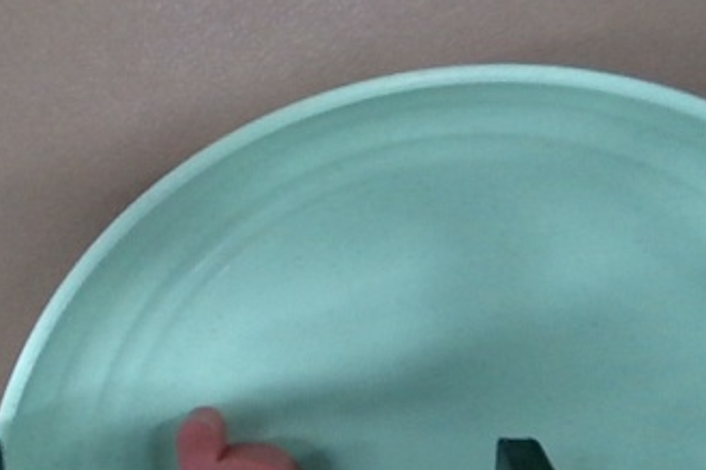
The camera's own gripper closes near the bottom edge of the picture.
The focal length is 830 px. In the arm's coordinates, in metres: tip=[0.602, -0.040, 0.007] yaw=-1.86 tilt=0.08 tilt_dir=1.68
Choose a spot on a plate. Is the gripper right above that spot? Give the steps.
Plate: at (419, 267)
Where the gripper would land: (260, 430)
Error right in the image ~ 0.033 m
Error up in the image ~ 0.035 m
Image right, in the arm's axes = (cos(yaw), sin(yaw)) = (cos(-1.86), sin(-1.86)) = (-0.285, -0.958)
Image up, in the arm's axes = (-sin(yaw), cos(yaw)) = (0.958, -0.285)
Move = error right * image right + error up * image up = 0.033 * (-0.285, -0.958) + 0.035 * (0.958, -0.285) = (0.024, -0.042) m
Goal = tip + move = (0.602, -0.040) + (0.024, -0.042) = (0.626, -0.082) m
Length of the move = sqrt(0.024**2 + (-0.042)**2) = 0.048 m
Lined up (within 0.02 m)? 0.048 >= 0.02, so no
